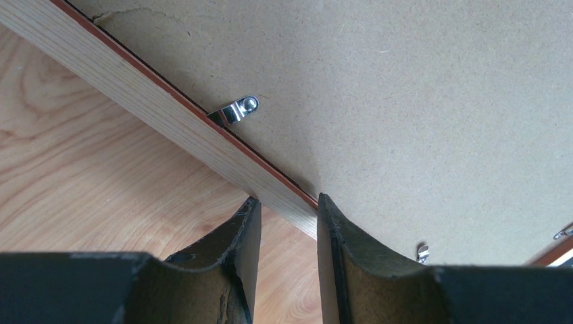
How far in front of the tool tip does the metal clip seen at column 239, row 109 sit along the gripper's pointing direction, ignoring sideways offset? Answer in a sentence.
To be level with the metal clip seen at column 239, row 109, the gripper must still advance 1.9 centimeters.

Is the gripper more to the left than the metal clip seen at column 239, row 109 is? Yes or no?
No.

